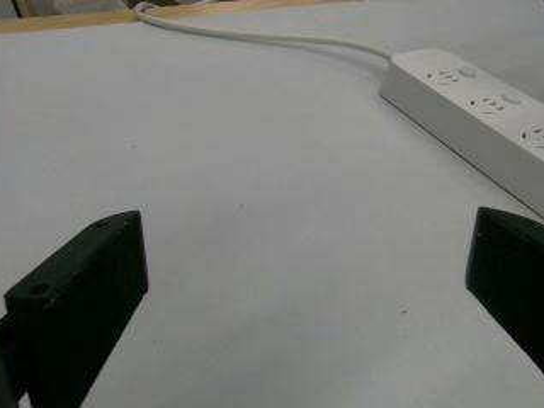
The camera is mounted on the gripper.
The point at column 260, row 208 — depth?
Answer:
216 mm.
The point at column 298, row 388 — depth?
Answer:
149 mm.
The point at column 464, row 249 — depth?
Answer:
209 mm.
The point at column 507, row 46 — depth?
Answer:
428 mm.
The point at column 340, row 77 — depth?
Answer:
339 mm.
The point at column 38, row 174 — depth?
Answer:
220 mm.
